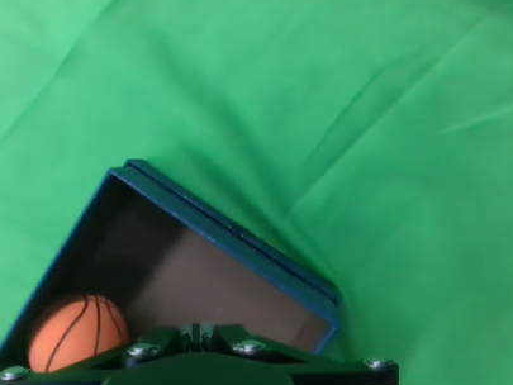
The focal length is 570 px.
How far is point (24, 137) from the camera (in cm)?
39.2
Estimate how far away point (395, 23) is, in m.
0.359
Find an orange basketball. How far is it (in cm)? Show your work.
Pixel: (77, 332)
Opposite edges: (28, 346), (120, 311)
Span in the image = √((120 − 28)² + (346 − 311)²) = 98 px
Physical span ≈ 5.6 cm
Depth = focal length × physical span ÷ span in the image = 570 × 5.6 ÷ 98 = 32.6 cm
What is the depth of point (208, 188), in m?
0.376
